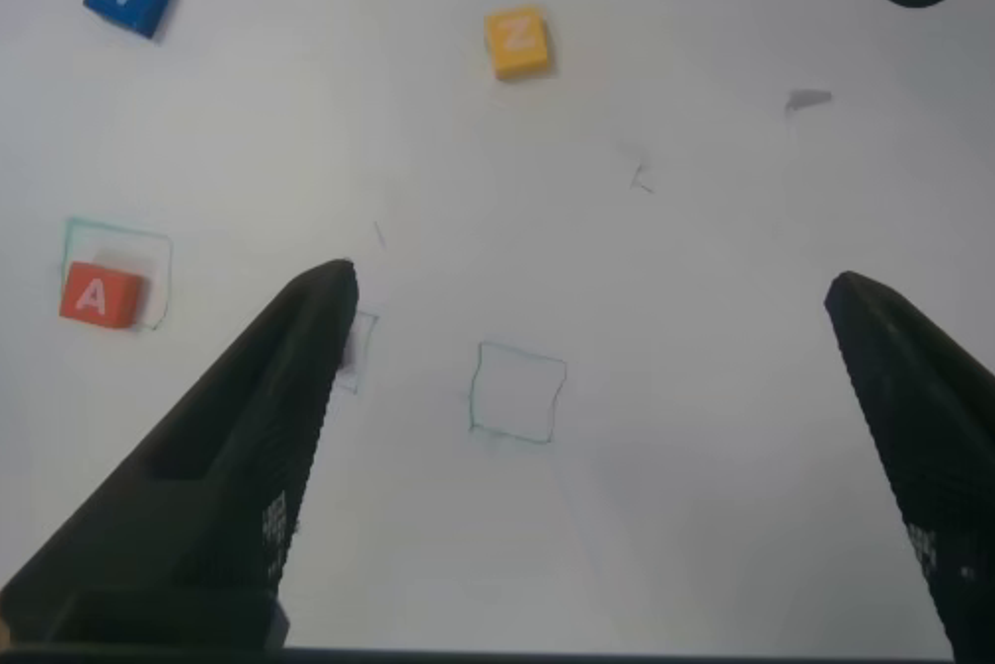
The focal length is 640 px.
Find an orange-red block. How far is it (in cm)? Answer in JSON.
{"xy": [101, 289], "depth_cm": 33.2}
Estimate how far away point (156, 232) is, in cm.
34.8
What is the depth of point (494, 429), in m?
0.36
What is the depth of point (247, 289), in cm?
35.1
